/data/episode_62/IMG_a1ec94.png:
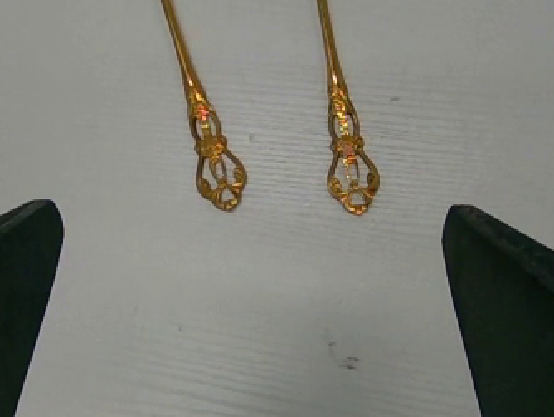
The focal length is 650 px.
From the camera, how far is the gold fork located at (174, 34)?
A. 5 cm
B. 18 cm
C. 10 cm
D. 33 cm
D
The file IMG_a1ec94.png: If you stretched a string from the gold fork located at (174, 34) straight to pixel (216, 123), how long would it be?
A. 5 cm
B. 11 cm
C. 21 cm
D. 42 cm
A
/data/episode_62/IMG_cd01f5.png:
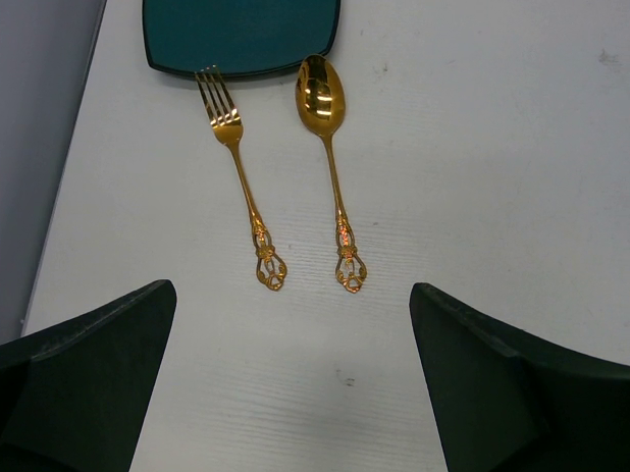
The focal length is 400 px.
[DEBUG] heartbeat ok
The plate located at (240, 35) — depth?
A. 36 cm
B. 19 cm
A
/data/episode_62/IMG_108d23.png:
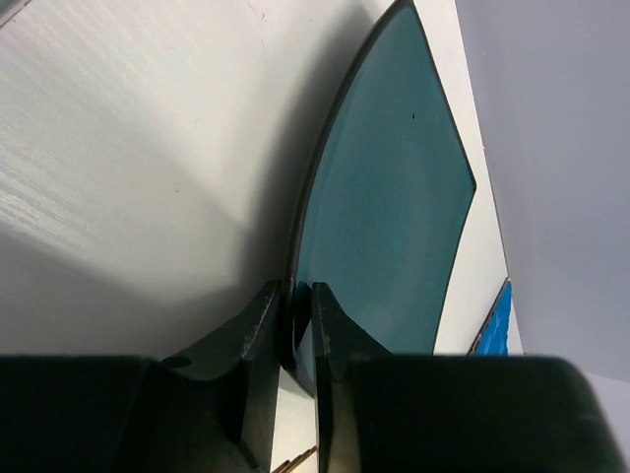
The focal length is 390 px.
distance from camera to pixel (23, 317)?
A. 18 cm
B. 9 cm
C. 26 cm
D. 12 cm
B
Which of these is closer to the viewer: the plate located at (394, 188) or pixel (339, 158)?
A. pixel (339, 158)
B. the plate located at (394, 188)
A
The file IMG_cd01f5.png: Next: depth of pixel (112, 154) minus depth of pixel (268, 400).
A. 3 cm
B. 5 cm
B
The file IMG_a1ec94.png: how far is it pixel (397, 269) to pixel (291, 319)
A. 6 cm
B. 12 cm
A
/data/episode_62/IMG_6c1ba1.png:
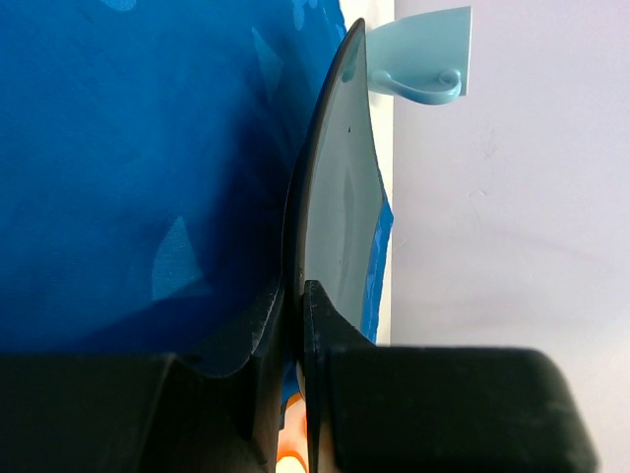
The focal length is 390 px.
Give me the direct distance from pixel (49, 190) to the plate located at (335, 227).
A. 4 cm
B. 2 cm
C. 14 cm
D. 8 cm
C
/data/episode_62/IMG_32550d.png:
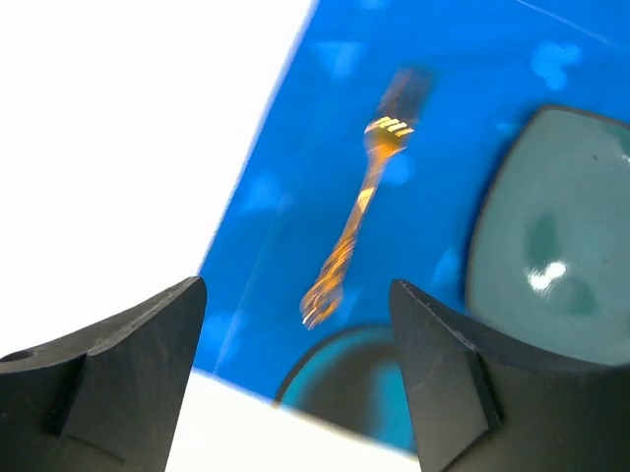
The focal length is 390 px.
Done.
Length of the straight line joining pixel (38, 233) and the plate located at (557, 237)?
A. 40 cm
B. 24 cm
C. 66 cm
A
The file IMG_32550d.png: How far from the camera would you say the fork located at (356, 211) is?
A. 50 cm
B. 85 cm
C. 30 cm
C
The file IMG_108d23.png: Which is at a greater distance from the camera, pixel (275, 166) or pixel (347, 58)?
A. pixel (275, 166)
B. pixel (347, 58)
B
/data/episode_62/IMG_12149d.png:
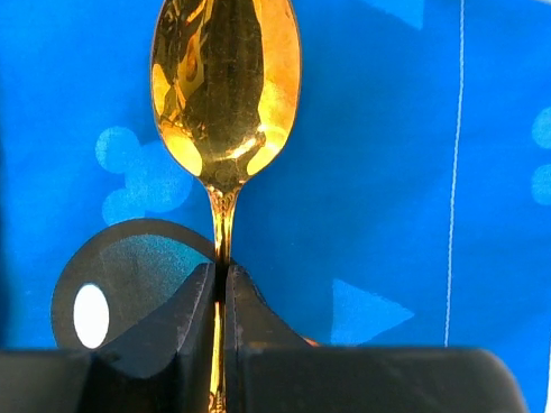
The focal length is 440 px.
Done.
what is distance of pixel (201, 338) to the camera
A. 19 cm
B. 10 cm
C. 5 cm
B
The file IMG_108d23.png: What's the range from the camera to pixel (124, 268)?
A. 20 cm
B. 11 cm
B
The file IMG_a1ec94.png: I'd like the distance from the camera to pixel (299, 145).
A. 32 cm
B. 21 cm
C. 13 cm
A
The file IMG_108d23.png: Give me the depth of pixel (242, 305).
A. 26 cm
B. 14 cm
B
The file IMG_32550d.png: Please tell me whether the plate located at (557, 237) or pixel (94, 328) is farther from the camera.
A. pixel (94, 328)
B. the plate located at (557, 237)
B
